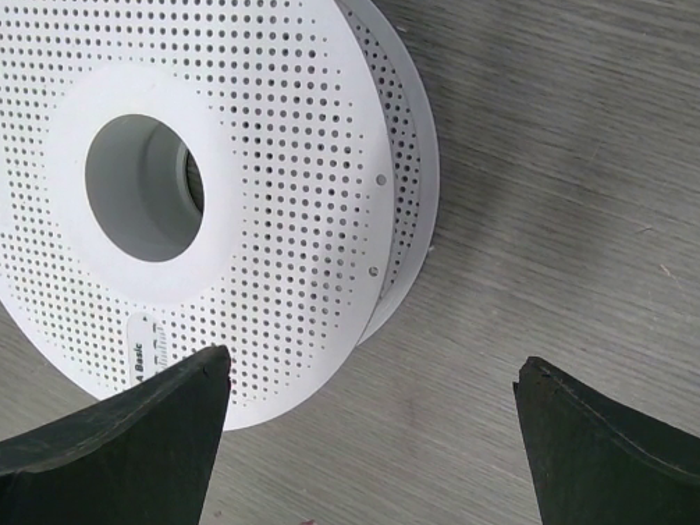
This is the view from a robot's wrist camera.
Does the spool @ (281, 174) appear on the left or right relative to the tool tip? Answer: Left
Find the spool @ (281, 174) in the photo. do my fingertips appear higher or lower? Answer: Lower
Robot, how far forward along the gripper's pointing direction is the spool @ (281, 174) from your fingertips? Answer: Approx. 6.6cm
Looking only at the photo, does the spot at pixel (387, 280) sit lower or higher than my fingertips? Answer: Higher
